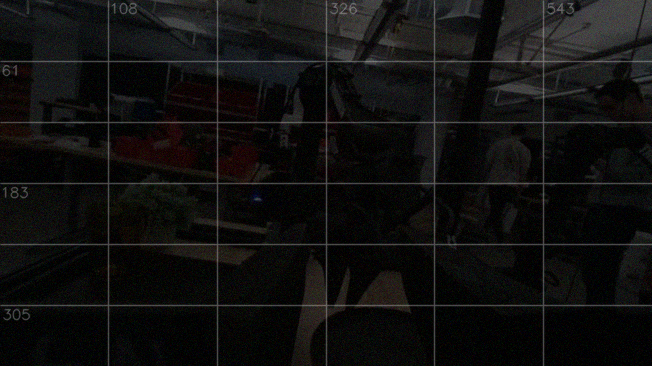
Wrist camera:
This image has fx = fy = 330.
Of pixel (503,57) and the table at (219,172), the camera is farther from pixel (503,57).
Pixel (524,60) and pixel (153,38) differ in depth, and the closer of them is pixel (524,60).
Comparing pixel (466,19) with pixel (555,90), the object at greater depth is pixel (555,90).
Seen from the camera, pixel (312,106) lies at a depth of 70 centimeters.
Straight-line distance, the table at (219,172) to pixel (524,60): 420 centimeters.
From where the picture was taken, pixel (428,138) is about 546 centimeters away.
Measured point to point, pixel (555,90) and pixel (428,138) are 189 centimeters apart.
